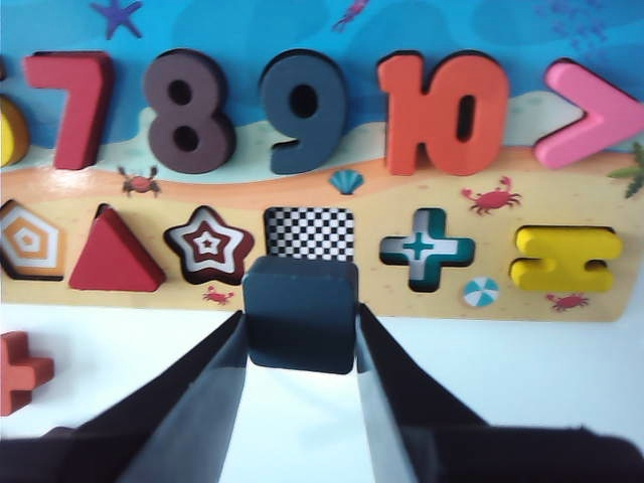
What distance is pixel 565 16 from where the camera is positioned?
138 millimetres

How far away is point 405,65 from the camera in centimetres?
13.9

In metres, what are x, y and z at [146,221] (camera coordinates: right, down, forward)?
(-0.069, -0.007, 0.174)

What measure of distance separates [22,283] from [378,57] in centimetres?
16.8

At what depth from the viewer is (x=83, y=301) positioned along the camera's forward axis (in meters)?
0.19

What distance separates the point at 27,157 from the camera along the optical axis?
0.550ft

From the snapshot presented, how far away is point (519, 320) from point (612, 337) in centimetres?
4.1

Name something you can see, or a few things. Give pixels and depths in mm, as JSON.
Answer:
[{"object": "star cutout", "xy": [206, 246], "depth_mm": 181}, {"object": "cube", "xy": [300, 313], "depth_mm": 121}, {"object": "cross cutout", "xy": [426, 248], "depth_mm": 175}]

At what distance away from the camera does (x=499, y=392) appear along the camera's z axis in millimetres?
195

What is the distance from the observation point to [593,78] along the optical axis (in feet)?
0.46

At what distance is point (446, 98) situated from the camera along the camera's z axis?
0.466 feet

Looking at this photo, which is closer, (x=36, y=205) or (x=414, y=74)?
(x=414, y=74)

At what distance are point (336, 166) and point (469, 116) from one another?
4.6 cm

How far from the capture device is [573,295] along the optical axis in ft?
0.58

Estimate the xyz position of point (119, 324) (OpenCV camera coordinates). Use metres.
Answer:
(-0.090, 0.036, 0.198)

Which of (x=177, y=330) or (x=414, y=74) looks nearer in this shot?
(x=414, y=74)

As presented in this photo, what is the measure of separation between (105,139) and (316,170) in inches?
2.97

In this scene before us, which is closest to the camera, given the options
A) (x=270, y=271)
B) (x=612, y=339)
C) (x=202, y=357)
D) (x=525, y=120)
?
(x=202, y=357)
